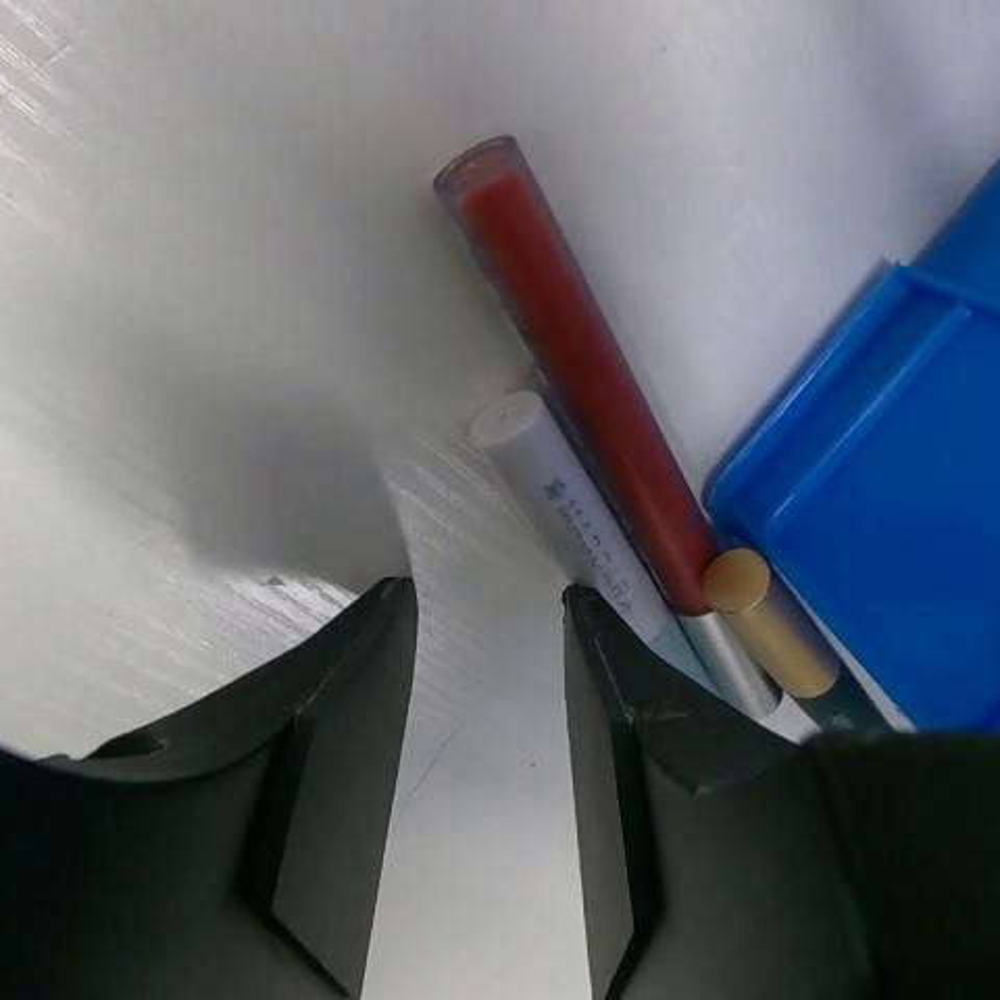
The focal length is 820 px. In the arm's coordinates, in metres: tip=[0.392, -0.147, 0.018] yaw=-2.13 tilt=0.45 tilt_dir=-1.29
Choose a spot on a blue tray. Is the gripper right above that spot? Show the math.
Blue tray: pixel (963, 480)
Going straight down, the gripper lands at: (476, 585)
Error right in the image ≈ 0.060 m
Error up in the image ≈ 0.035 m
Image right, in the arm's axes = (cos(yaw), sin(yaw)) = (cos(-2.13), sin(-2.13)) = (-0.531, -0.848)
Image up, in the arm's axes = (-sin(yaw), cos(yaw)) = (0.848, -0.531)
Move = error right * image right + error up * image up = 0.060 * (-0.531, -0.848) + 0.035 * (0.848, -0.531) = (-0.002, -0.069) m
Target = tip + move = (0.392, -0.147) + (-0.002, -0.069) = (0.390, -0.216) m
Distance to move = sqrt((-0.002)^2 + (-0.069)^2) = 0.069 m
Lined up (within 0.02 m)? 0.069 >= 0.02, so no
